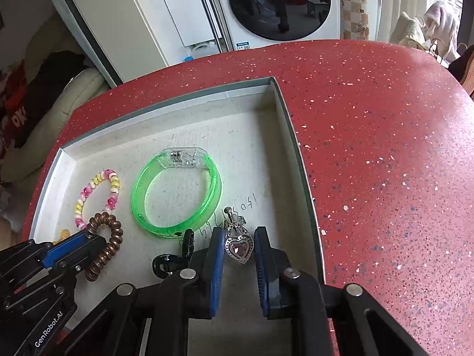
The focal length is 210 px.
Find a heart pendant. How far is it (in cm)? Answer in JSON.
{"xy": [238, 247], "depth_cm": 12.4}
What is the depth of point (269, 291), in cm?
7.0
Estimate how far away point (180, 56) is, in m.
0.934
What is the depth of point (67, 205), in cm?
19.8
